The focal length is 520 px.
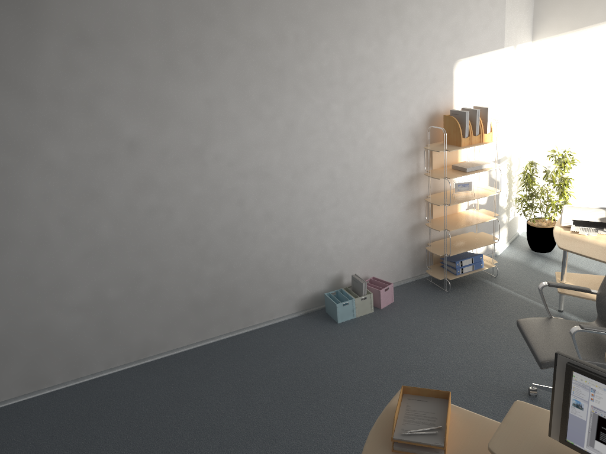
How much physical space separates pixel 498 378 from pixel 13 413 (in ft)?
11.8

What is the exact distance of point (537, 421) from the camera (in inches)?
84.0

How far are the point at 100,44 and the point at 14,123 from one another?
2.61 ft

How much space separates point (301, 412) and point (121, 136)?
2362 millimetres

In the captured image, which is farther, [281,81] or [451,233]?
[451,233]

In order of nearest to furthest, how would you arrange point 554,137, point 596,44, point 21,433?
1. point 21,433
2. point 596,44
3. point 554,137

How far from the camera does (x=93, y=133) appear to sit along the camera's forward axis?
3.76 metres

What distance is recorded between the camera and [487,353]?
13.3 ft

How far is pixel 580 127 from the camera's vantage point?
18.1 ft

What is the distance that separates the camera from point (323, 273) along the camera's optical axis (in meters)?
4.89

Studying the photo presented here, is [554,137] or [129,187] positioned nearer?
[129,187]

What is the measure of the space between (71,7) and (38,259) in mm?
1778

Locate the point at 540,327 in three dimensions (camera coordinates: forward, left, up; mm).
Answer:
(3365, -1520, -643)

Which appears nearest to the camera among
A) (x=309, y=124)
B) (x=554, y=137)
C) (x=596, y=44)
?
(x=309, y=124)

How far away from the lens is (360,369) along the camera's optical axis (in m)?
4.03

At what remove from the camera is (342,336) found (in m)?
4.49

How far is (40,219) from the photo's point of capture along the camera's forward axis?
3777mm

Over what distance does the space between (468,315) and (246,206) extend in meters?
2.16

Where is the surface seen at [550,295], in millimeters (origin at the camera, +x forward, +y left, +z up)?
(4783, -2252, -628)

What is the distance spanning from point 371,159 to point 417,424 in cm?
286

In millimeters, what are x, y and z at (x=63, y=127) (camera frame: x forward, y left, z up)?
(3669, 1678, 693)

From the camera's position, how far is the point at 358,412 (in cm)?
358

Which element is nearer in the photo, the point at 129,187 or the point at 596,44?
the point at 129,187
